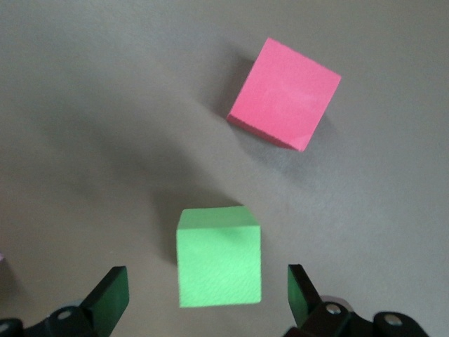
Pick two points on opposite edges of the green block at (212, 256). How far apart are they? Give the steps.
True span ~ 6.1 cm
Edges: (178, 258), (260, 254)
Span in pixels = sqrt((260 - 178)**2 + (258 - 254)**2) = 82 px
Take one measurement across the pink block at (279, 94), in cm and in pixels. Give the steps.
True span ~ 5.9 cm
Edges: (247, 78), (321, 116)
Span in pixels = sqrt((321 - 247)**2 + (116 - 78)**2) = 83 px
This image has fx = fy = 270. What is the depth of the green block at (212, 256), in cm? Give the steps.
Depth = focal length * true span / span in pixels = 270 * 6.1 / 82 = 20.1 cm
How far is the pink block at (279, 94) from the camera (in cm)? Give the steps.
Depth = focal length * true span / span in pixels = 270 * 5.9 / 83 = 19.2 cm
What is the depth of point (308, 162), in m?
0.256
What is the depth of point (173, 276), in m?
0.259
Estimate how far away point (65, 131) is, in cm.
24.1
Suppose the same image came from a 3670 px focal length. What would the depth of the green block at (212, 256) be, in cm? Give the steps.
Depth = focal length * true span / span in pixels = 3670 * 6.1 / 82 = 273.0 cm
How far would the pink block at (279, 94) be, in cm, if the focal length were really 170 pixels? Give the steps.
Depth = focal length * true span / span in pixels = 170 * 5.9 / 83 = 12.1 cm
